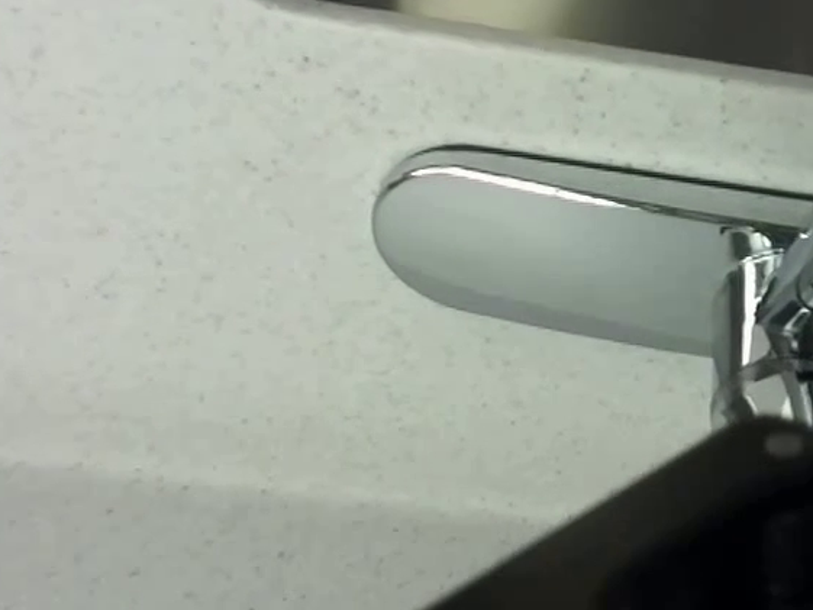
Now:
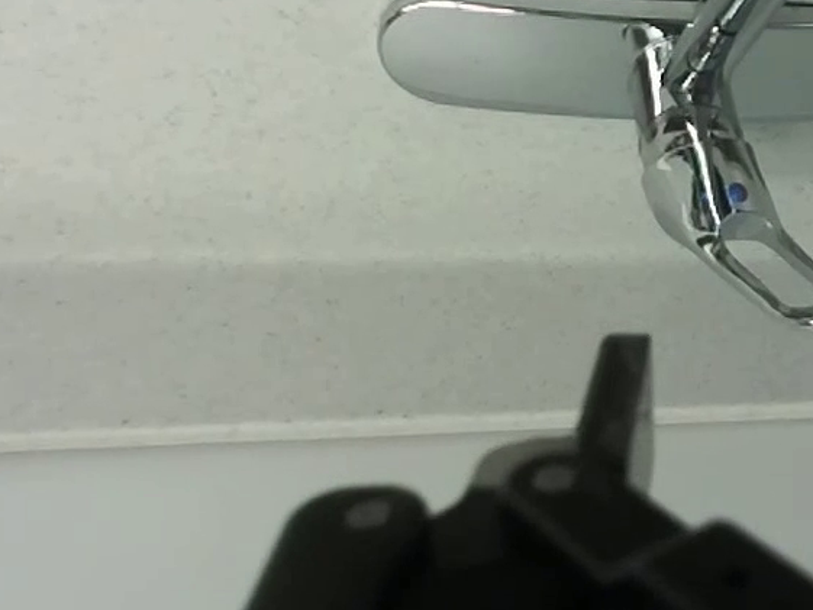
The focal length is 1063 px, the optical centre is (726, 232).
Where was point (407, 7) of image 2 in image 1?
[417, 173]
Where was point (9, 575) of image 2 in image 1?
out of view
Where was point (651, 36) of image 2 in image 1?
[755, 246]
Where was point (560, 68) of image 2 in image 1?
[619, 277]
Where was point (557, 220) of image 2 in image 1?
[605, 477]
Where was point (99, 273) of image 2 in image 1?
[3, 475]
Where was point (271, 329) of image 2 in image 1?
[193, 587]
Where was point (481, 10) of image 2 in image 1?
[517, 187]
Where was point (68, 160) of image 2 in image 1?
out of view
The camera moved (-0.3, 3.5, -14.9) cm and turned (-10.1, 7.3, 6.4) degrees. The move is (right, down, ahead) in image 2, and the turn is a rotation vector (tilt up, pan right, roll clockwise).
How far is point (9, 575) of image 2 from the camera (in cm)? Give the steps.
Match in image 1: out of view, so can't triangulate
Depth by eye ≈ 43.0 cm
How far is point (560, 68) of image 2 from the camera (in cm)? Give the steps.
Match in image 1: (619, 277)
Lens distortion: small
Corrected for the turn = (619, 277) rotated by (10.1, -7.3, -6.4) degrees = (474, 108)
Parallax in x = 474 - 560 = -86 px
Pixels from centre = 474 - 726 = -252 px
Depth = (focal length · move right - pixels from centre · move ahead) / parallax = (1063 · (-0.3) - (-252) · (-14.9)) / (-86) = (-318.9 - 3754.8) / (-86) = -4073.7 / (-86) = 47.4 cm
